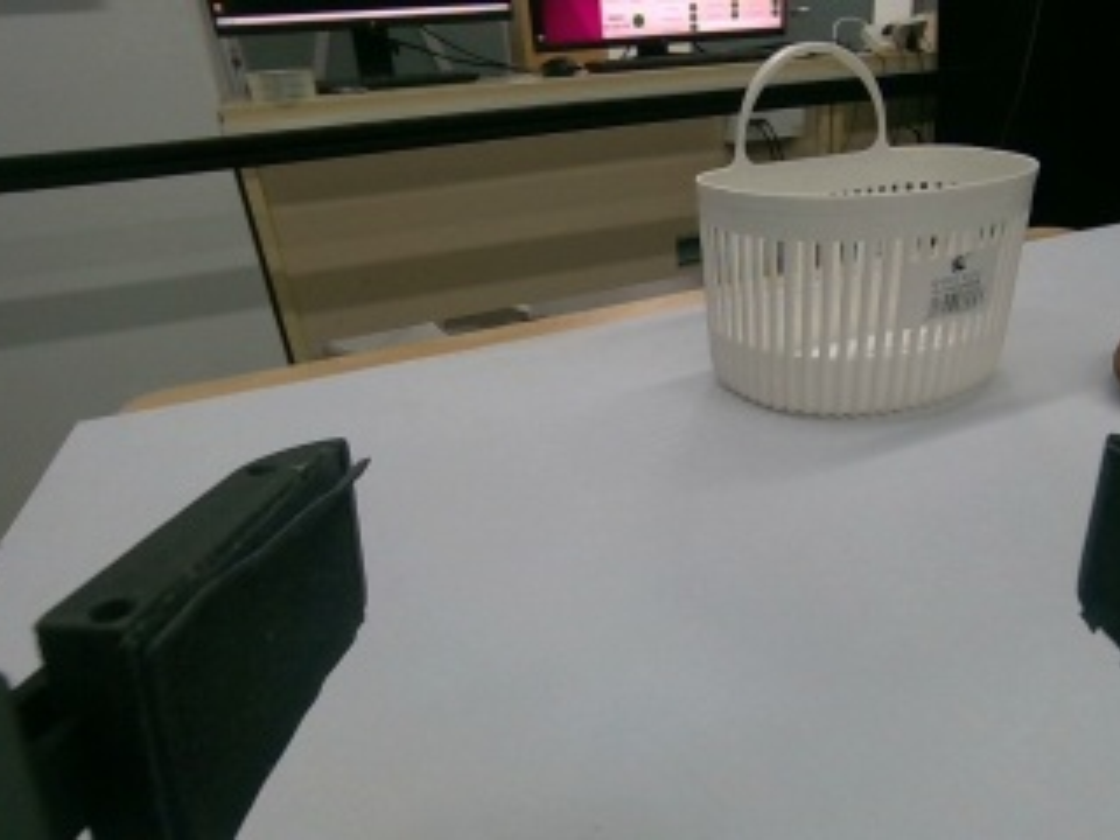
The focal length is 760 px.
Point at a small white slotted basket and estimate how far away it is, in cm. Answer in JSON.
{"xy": [862, 239], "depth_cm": 30.4}
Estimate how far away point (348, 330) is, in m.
1.458
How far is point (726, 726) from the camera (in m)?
0.195
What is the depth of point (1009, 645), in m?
0.213
